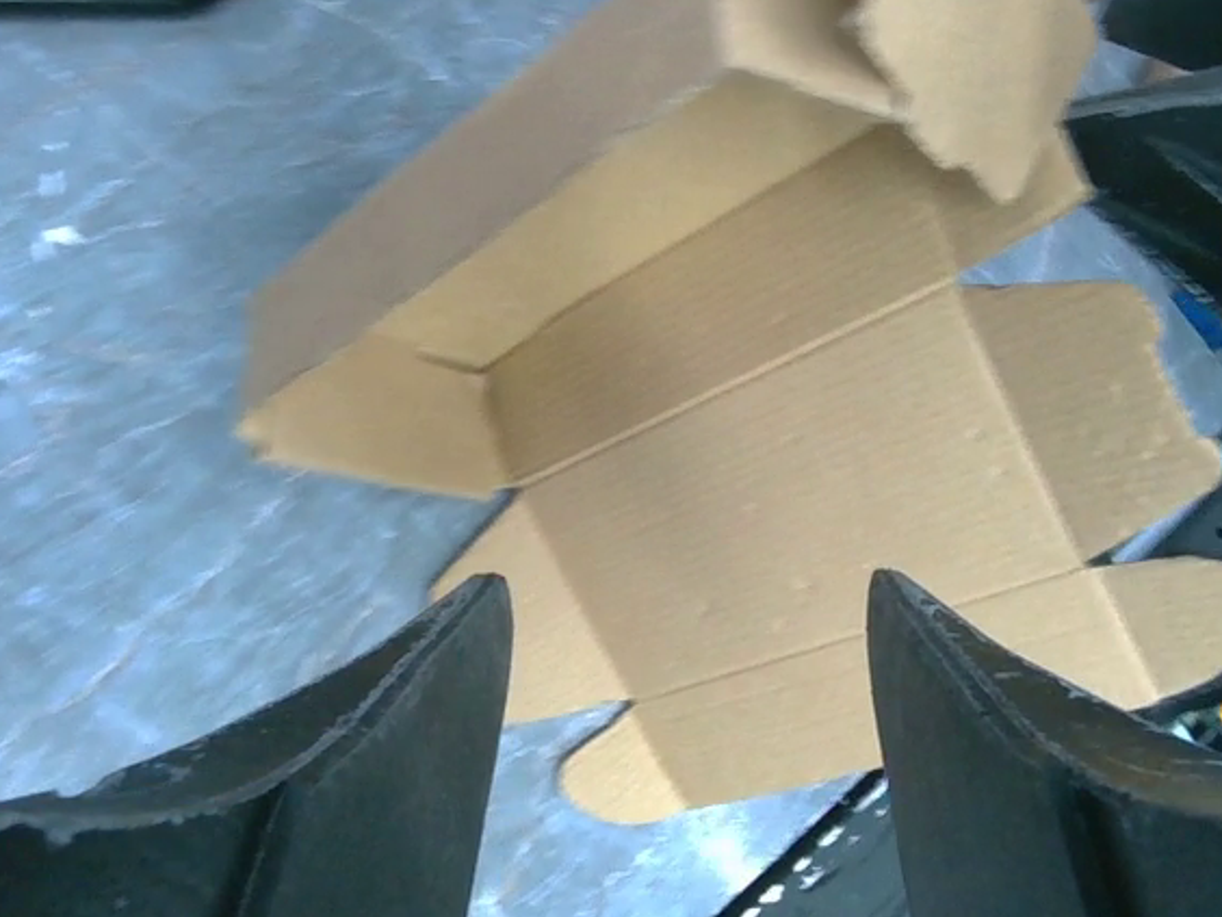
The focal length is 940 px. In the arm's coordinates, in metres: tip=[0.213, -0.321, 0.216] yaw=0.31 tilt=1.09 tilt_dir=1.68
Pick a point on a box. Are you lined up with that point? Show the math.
Box: at (633, 317)
Where the gripper would land if it went straight down: (478, 618)
Error right in the image ≈ 0.035 m
Error up in the image ≈ 0.095 m
Image right, in the arm's axes = (cos(yaw), sin(yaw)) = (cos(0.31), sin(0.31)) = (0.952, 0.305)
Image up, in the arm's axes = (-sin(yaw), cos(yaw)) = (-0.305, 0.952)
Move = error right * image right + error up * image up = 0.035 * (0.952, 0.305) + 0.095 * (-0.305, 0.952) = (0.004, 0.101) m
Target = tip + move = (0.213, -0.321) + (0.004, 0.101) = (0.217, -0.220) m
Length of the move = sqrt(0.004^2 + 0.101^2) = 0.101 m
Lined up (within 0.02 m)? 0.101 >= 0.02, so no
